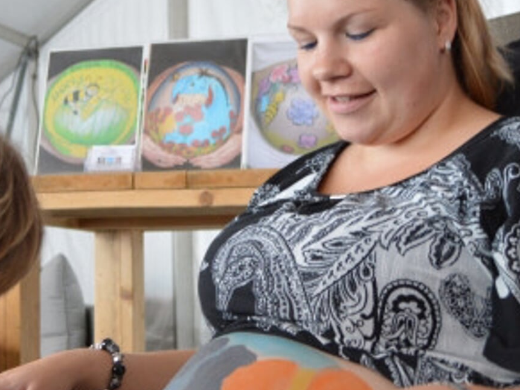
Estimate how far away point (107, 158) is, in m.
2.020
